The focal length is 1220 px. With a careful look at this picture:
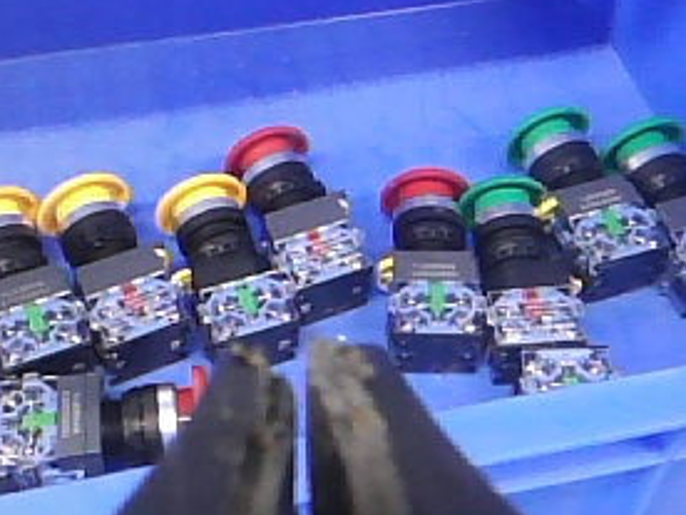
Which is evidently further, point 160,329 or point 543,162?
point 543,162

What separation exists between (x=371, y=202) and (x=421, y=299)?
7.1cm

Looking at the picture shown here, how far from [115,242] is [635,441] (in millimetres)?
231

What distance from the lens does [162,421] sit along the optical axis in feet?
1.375

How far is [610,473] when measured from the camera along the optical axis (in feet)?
0.996

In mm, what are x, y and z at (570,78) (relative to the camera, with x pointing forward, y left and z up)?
(577, -107, 84)

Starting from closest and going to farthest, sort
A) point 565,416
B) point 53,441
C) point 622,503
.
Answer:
point 565,416, point 622,503, point 53,441

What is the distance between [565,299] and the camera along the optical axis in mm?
465

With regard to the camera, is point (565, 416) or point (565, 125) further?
point (565, 125)

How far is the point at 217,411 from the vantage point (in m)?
0.098

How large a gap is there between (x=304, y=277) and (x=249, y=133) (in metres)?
0.101

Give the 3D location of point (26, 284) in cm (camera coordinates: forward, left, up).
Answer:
(44.5, 11.5, -1.0)

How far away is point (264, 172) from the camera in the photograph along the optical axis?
491 mm

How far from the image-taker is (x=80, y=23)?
54.5 cm

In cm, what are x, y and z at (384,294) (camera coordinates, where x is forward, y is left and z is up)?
(49.1, -1.6, -1.5)

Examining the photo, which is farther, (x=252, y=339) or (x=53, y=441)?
(x=252, y=339)

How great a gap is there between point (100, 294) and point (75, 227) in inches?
1.30

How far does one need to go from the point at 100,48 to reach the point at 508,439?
1.130 ft

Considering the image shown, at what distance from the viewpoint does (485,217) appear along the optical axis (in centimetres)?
48.7

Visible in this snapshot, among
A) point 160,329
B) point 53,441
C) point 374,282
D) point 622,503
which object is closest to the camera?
point 622,503

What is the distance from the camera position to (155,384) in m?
0.428

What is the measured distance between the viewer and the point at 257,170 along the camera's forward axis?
49.3cm

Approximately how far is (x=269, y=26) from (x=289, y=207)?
0.133 meters
